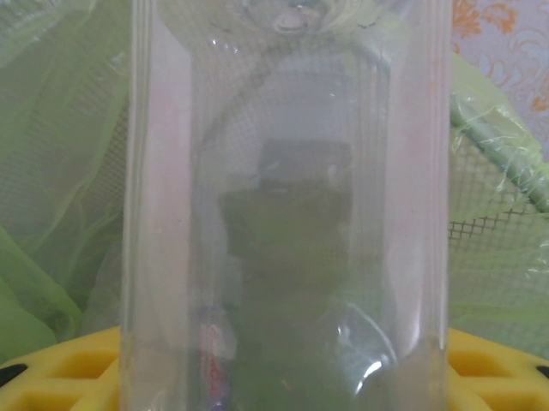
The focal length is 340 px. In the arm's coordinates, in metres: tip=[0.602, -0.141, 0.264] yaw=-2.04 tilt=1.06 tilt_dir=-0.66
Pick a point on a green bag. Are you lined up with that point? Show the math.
Green bag: at (60, 171)
Going straight down, the gripper lands at: (279, 328)
Offset right in the picture ≈ -0.081 m
Offset up in the picture ≈ 0.062 m
Picture right, in the arm's axes = (cos(yaw), sin(yaw)) = (cos(-2.04), sin(-2.04)) = (-0.452, -0.892)
Picture up, in the arm's axes = (-sin(yaw), cos(yaw)) = (0.892, -0.452)
Move = offset right · picture right + offset up · picture up = -0.081 · (-0.452, -0.892) + 0.062 · (0.892, -0.452) = (0.092, 0.044) m
Goal = tip + move = (0.602, -0.141) + (0.092, 0.044) = (0.694, -0.097) m
Length of the move = √(0.092² + 0.044²) = 0.102 m
Lined up (within 0.02 m)? 0.102 ≥ 0.02, so no
